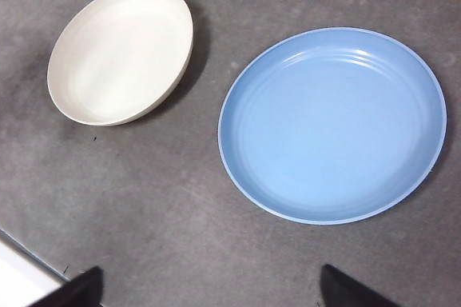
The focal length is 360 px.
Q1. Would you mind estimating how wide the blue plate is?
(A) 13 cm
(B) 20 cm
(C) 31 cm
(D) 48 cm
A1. B

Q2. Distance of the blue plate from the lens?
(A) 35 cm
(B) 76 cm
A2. A

